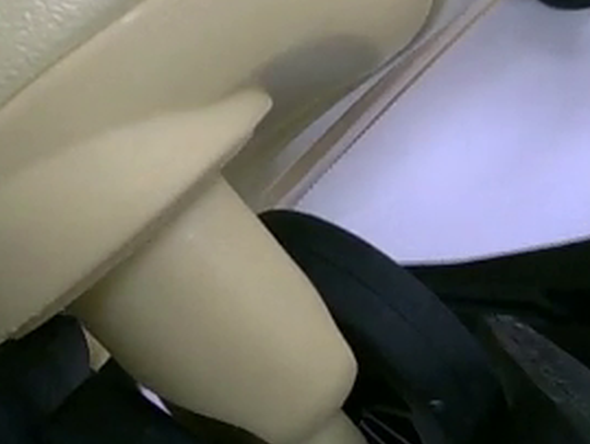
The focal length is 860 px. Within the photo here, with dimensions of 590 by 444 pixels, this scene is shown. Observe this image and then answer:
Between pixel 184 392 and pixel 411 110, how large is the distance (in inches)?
9.77

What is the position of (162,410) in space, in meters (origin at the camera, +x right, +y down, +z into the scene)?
(-0.019, 0.027, 0.121)

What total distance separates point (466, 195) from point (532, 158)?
39 mm

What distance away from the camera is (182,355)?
0.368ft

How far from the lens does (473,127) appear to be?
35.6 cm

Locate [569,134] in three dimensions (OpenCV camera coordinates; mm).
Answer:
(121, -39, 376)

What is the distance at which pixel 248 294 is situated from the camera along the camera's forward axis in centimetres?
11.2

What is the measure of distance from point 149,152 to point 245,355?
33 millimetres

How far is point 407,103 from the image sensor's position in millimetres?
345

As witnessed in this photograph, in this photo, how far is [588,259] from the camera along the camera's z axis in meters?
0.156

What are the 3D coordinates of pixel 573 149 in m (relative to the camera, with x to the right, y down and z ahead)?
(0.123, -0.032, 0.376)

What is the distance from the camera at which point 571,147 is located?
1.231ft

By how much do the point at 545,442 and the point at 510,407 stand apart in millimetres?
18

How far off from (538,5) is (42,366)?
313 millimetres

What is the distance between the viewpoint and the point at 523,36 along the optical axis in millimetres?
372

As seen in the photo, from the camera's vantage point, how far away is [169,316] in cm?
11.0

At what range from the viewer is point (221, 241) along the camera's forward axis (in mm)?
109
